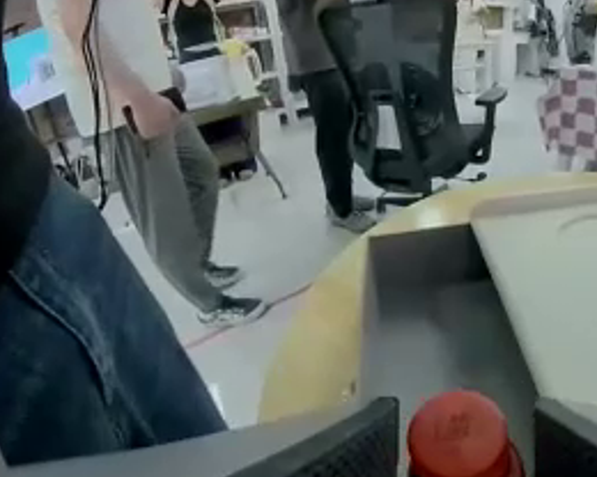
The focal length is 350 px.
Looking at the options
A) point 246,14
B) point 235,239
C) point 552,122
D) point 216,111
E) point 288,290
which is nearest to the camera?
point 552,122

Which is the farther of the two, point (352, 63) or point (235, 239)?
point (235, 239)

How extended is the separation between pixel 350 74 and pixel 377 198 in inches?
31.48

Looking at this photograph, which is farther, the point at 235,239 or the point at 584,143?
the point at 235,239

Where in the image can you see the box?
(428, 308)

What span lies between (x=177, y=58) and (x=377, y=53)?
173.1 cm

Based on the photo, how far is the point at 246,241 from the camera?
2.08 metres

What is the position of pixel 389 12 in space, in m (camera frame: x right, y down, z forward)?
(0.219, -0.684, 0.922)

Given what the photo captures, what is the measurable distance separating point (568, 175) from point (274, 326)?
4.152 feet

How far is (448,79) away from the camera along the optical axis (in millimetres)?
974

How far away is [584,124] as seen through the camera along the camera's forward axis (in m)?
0.94

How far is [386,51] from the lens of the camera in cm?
104.4

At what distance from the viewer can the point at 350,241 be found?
1.75 metres

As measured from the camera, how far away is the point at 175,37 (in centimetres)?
225.2

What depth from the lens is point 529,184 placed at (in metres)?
0.39

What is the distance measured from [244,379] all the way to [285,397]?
1138 millimetres

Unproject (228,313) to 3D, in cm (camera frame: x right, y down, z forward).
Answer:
(-30.2, 31.0, 156.2)

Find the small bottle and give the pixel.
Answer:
[462, 473]

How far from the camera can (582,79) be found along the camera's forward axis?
0.88 m
